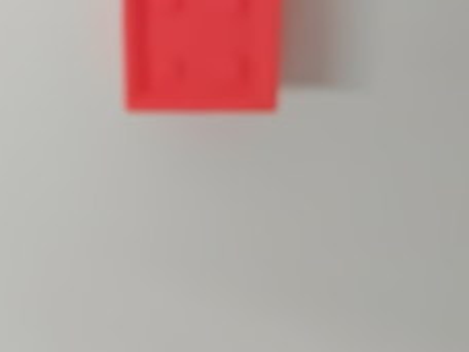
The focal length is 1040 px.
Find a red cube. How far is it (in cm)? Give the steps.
Pixel: (202, 1)
Endpoints: (126, 26), (278, 26)
Apparent span = 278 - 126 = 152 px
Physical span ≈ 5.2 cm
Depth = focal length · physical span / apparent span = 1040 · 5.2 / 152 = 35.6 cm
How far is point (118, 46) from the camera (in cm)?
40.5
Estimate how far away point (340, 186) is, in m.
0.421
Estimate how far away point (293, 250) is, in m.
0.429
